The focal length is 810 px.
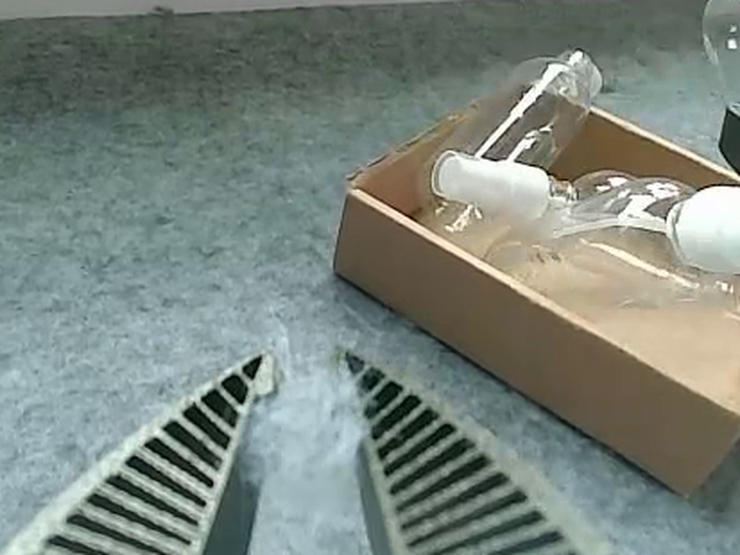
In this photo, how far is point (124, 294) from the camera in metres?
0.290

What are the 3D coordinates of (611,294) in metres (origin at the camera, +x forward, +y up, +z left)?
(0.347, -0.007, -0.101)

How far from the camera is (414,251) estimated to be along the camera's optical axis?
0.953 ft

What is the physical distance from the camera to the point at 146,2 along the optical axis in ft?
1.503

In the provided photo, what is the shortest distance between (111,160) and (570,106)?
206mm

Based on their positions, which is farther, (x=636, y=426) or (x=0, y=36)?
(x=0, y=36)

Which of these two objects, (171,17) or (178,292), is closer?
(178,292)

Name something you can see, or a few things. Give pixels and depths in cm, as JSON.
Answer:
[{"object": "box", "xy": [538, 341], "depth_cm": 27.7}]

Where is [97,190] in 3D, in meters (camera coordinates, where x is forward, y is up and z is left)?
(0.332, 0.036, 0.114)

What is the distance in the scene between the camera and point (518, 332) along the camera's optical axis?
28.0 centimetres

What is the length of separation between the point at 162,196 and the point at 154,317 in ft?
0.240

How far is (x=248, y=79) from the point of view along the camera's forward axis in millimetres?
427

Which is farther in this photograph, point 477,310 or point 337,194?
point 337,194

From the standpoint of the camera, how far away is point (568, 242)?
344 millimetres

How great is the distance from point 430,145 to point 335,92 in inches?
4.40

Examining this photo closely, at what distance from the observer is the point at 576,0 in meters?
0.622

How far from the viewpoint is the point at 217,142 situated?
37.7cm

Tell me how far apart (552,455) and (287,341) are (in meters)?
0.099
